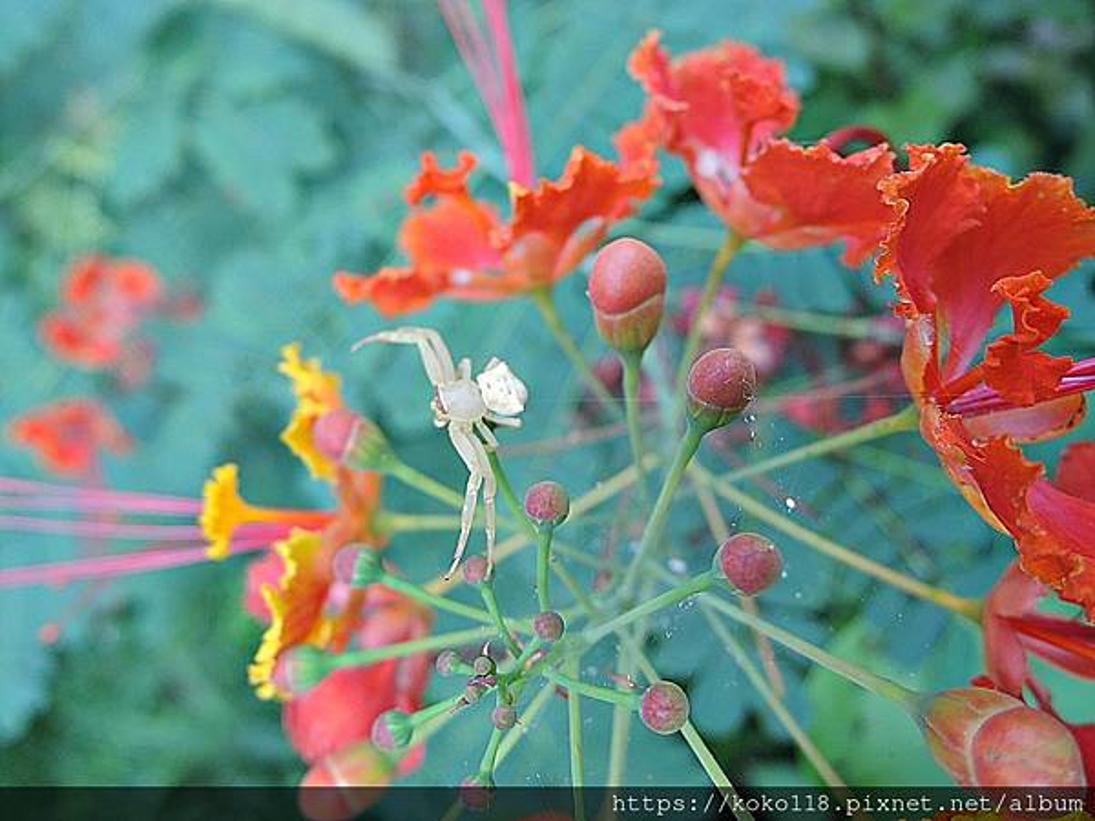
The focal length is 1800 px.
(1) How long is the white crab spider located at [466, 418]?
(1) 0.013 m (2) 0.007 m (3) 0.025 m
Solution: 3
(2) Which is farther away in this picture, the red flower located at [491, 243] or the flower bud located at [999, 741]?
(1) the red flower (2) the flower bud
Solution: 1
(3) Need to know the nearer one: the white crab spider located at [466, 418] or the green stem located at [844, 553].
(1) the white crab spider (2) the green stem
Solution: 1
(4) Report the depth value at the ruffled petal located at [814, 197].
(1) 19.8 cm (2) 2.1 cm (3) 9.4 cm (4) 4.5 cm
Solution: 1
